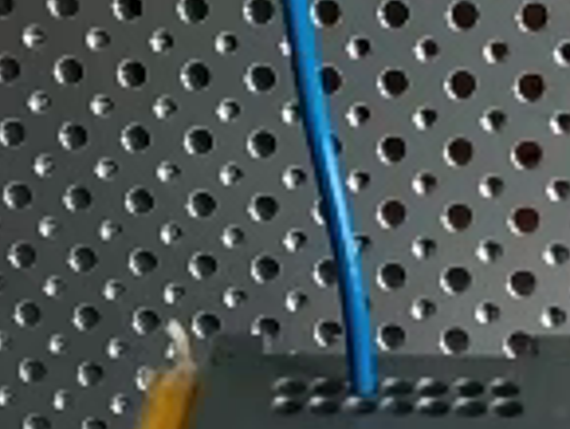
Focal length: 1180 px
Operator: Does the spot at pixel (229,198) lie beyond 22 centimetres of the camera? Yes or no?
Robot: Yes.
Operator: How far does the camera sit from the spot at pixel (528,194)? Measure in cm. A rough figure will do. Digits only.
Robot: 35
Operator: Give the depth of the spot at pixel (328,249) relative to the camera. Measure in cm. A rough figure will do. Digits only.
Robot: 37
Operator: Along the viewing direction, how far away is the spot at pixel (151,104)? Measure in cm. A rough figure will do. Digits only.
Robot: 37
Operator: What's the camera's distance to the spot at pixel (434,135)? Measure in cm. A rough figure will do. Digits only.
Robot: 35
Operator: Next, the distance between the spot at pixel (214,143) and the spot at pixel (328,249). Measure in cm. A rough figure will do. Digits only.
Robot: 5
Operator: Please compute the straight-line distance between the spot at pixel (528,194) and the spot at pixel (485,72). Measure in cm. A rough figure will do. Digits only.
Robot: 4
